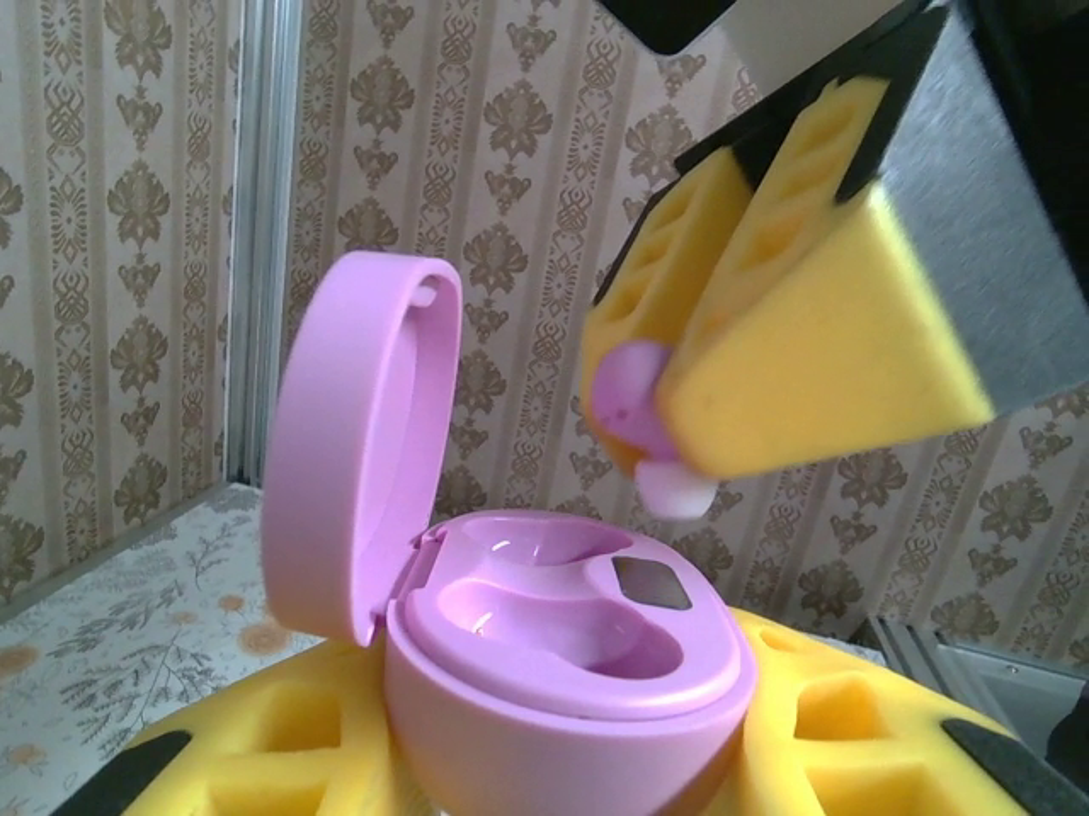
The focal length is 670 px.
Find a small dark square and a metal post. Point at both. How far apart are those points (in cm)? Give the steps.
Small dark square: at (652, 583), depth: about 8.1 cm
Metal post: at (256, 220), depth: about 69.4 cm
Offset across the image: about 39.1 cm
Depth offset = 69.4 - 8.1 = 61.3 cm
Distance = sqrt(offset across the image^2 + depth offset^2) = sqrt(39.1^2 + 61.3^2) = 72.7 cm
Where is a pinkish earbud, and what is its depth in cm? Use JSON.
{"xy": [647, 425], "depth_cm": 9.5}
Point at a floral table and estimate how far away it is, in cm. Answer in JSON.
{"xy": [136, 595], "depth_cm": 53.1}
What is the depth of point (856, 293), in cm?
7.7
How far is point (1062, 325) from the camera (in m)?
0.089
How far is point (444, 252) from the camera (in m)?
0.691
